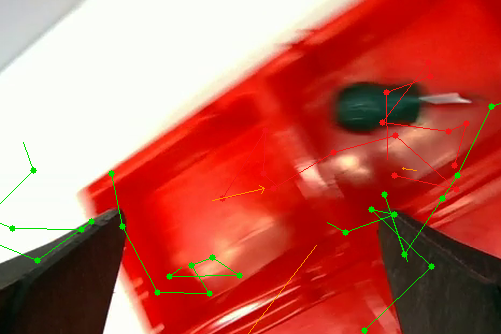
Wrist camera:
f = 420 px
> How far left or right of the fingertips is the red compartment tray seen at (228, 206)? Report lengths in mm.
Left 18 mm.
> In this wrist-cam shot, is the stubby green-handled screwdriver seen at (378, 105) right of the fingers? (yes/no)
Yes.
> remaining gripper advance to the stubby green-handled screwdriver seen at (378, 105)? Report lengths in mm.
147 mm.
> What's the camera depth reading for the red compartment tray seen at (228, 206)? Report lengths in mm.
333 mm.
